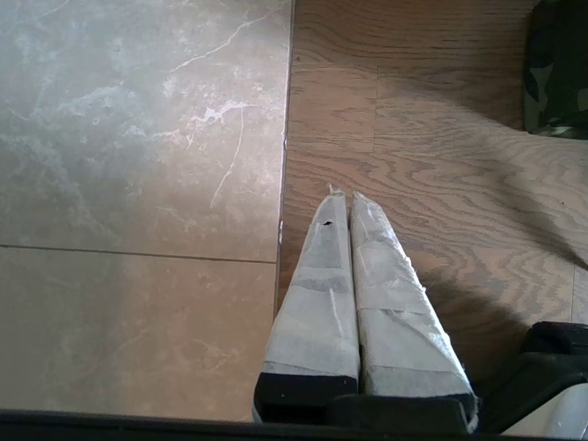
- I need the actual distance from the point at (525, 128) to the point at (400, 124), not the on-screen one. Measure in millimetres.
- Around 186 mm.
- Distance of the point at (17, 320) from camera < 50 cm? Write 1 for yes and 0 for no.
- 0
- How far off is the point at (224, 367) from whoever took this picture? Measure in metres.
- It's 0.591 m away.
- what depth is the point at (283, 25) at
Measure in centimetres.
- The camera is 59.9 cm from the point at (283, 25).
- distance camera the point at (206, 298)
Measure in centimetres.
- About 59.5 cm.
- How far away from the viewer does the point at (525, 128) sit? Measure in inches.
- Its depth is about 22.7 in.
